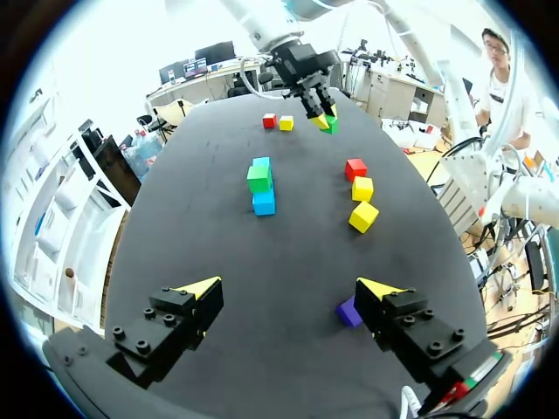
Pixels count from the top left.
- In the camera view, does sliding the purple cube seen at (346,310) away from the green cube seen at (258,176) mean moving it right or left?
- right
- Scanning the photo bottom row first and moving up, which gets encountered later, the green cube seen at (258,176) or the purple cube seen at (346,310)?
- the green cube
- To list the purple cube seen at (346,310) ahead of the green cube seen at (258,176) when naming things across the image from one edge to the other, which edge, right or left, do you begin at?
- right
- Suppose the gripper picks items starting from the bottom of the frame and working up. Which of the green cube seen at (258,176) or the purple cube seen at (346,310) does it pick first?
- the purple cube
